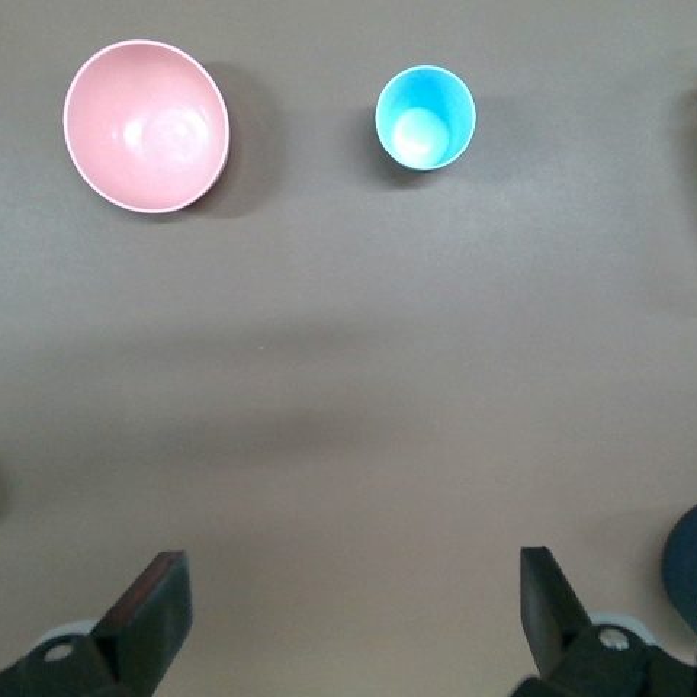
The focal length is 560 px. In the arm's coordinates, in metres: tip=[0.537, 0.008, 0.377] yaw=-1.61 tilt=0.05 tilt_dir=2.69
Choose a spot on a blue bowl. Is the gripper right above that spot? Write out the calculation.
Blue bowl: pixel (424, 112)
Going straight down, the gripper lands at: (386, 349)
Gap right in the image ≈ 0.037 m
Gap up in the image ≈ 0.214 m
Image right, in the arm's axes = (cos(yaw), sin(yaw)) = (cos(-1.61), sin(-1.61)) = (-0.039, -0.999)
Image up, in the arm's axes = (-sin(yaw), cos(yaw)) = (0.999, -0.039)
Move = gap right × image right + gap up × image up = 0.037 × (-0.039, -0.999) + 0.214 × (0.999, -0.039) = (0.212, -0.045) m
Goal = tip + move = (0.537, 0.008) + (0.212, -0.045) = (0.749, -0.037) m
Distance to move = √(0.212² + (-0.045)²) = 0.217 m
Lined up (within 0.02 m)? 0.217 ≥ 0.02, so no
